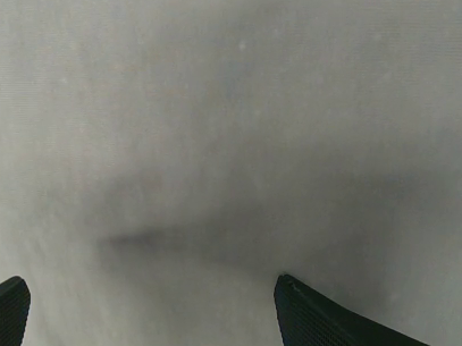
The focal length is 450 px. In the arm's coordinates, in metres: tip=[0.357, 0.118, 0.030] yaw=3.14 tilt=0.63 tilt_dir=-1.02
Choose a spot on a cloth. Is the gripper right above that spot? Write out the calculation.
Cloth: pixel (148, 134)
Where the gripper would land: (167, 266)
Offset right in the image ≈ -0.006 m
Offset up in the image ≈ 0.048 m
Image right, in the arm's axes = (cos(yaw), sin(yaw)) = (cos(3.14), sin(3.14)) = (-1.000, 0.002)
Image up, in the arm's axes = (-sin(yaw), cos(yaw)) = (-0.002, -1.000)
Move = offset right · image right + offset up · image up = -0.006 · (-1.000, 0.002) + 0.048 · (-0.002, -1.000) = (0.006, -0.048) m
New position = tip + move = (0.357, 0.118) + (0.006, -0.048) = (0.363, 0.070) m
Distance to move = √(0.006² + (-0.048)²) = 0.048 m
Lined up (within 0.02 m)? 0.048 ≥ 0.02, so no
